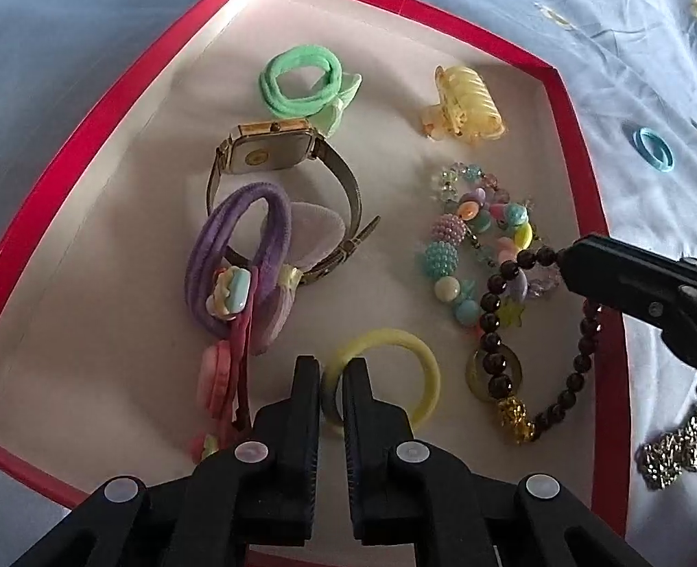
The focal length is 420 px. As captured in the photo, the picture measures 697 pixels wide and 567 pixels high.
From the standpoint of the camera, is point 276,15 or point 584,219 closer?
point 584,219

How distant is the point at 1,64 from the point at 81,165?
0.511ft

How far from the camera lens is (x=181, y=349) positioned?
12.1 centimetres

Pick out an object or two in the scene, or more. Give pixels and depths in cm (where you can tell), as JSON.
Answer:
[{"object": "small blue hair ring", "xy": [652, 149]}, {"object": "silver chain", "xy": [684, 447]}, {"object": "watch", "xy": [273, 154], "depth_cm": 15.4}, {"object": "colourful bead bracelet", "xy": [479, 230]}, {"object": "green hair tie", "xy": [304, 79]}, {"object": "red-rimmed box", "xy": [88, 141], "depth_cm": 12.0}]

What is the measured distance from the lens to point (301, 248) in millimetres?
126

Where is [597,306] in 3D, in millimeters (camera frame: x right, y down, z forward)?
(104, 11, 155)

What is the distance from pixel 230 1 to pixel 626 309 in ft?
0.790

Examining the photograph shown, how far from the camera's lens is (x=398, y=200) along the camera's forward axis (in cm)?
17.3

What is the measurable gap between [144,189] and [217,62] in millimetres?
87

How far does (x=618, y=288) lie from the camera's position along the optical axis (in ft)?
0.385

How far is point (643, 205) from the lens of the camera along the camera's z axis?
22.8 cm

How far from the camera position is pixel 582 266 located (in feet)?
0.420

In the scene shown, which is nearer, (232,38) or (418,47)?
(232,38)

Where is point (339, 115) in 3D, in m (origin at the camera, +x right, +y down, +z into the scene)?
(-0.003, -0.073, 0.175)

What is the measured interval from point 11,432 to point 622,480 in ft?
0.654

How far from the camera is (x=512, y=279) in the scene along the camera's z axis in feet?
0.515

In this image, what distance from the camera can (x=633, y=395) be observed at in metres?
0.156
